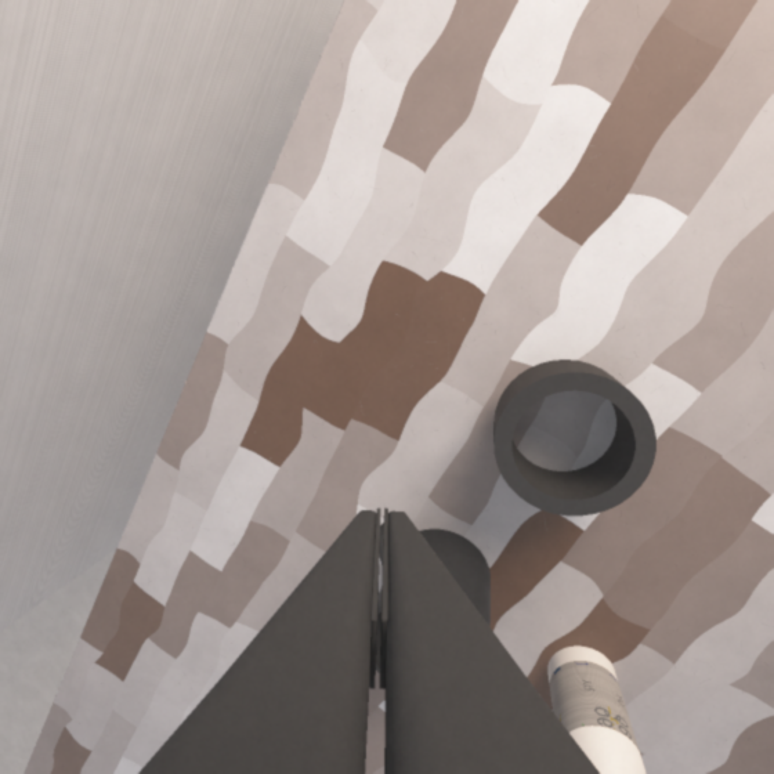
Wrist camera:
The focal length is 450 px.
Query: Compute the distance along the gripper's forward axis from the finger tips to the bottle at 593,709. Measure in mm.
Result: 171 mm
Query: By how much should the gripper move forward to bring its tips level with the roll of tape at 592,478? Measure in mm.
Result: 213 mm
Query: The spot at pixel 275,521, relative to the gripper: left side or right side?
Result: left
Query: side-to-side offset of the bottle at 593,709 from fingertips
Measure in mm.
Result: 149 mm right
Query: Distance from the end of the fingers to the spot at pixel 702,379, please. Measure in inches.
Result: 12.3 in
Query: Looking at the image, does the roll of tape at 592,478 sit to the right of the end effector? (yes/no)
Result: yes
